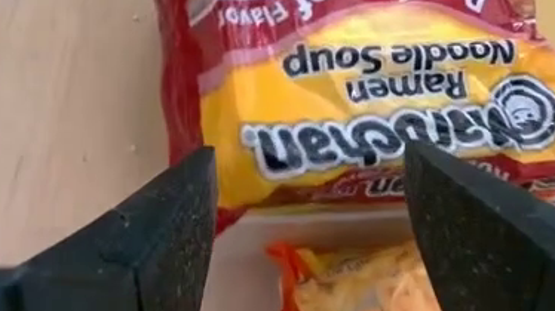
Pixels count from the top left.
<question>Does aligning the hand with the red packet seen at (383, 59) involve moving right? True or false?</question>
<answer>True</answer>
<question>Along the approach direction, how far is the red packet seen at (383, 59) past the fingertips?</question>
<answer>About 1.1in along the axis.</answer>
